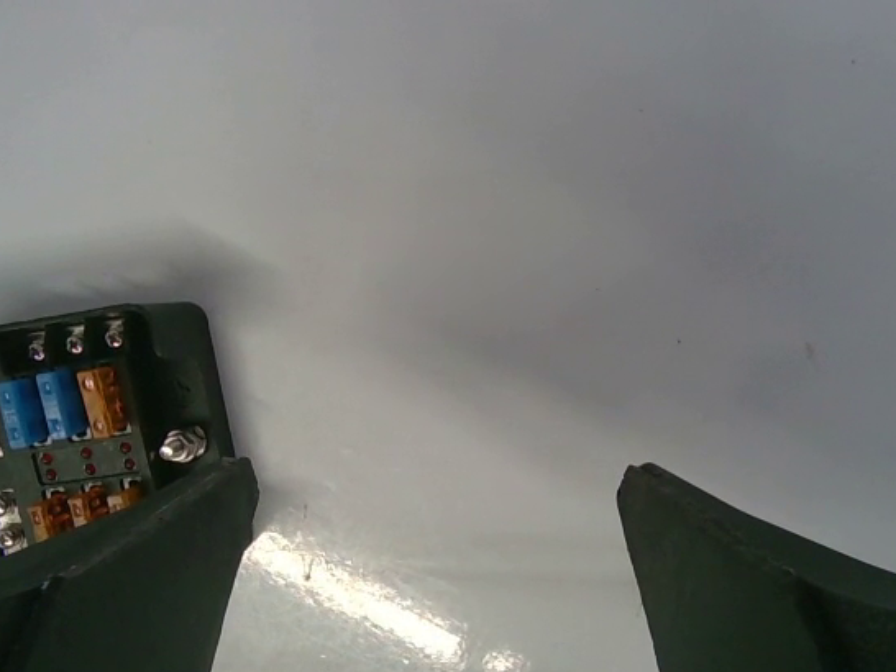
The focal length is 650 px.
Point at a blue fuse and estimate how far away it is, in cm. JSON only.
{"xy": [59, 392], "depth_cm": 17.7}
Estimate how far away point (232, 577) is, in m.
0.136
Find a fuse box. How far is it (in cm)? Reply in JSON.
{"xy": [86, 410], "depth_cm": 18.1}
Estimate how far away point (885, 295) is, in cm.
18.4
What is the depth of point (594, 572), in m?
0.206
